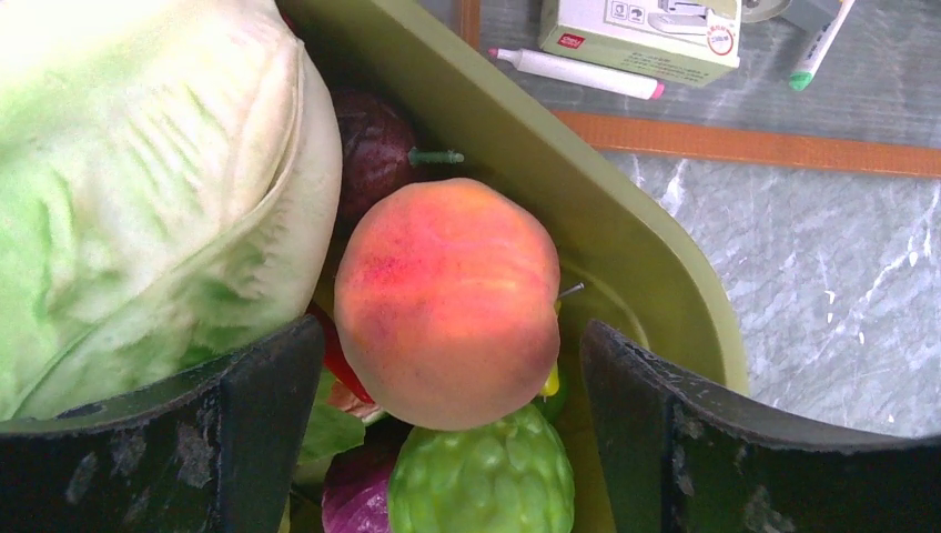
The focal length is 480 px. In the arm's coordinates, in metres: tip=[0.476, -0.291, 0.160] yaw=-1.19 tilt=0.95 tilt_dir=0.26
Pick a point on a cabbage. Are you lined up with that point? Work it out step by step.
Cabbage: pixel (171, 133)
Where the gripper would land if lowered straight down: (449, 325)
Offset right in the image ~ -0.064 m
Offset up in the image ~ 0.042 m
Image right, in the arm's axes = (cos(yaw), sin(yaw)) = (cos(-1.19), sin(-1.19)) = (0.372, -0.928)
Image up, in the arm's axes = (-sin(yaw), cos(yaw)) = (0.928, 0.372)
Move = offset right * image right + offset up * image up = -0.064 * (0.372, -0.928) + 0.042 * (0.928, 0.372) = (0.015, 0.075) m
Goal = tip + move = (0.476, -0.291) + (0.015, 0.075) = (0.491, -0.216) m
Distance to move = sqrt(0.015**2 + 0.075**2) = 0.076 m
Lined up (within 0.02 m)? 0.076 >= 0.02, so no
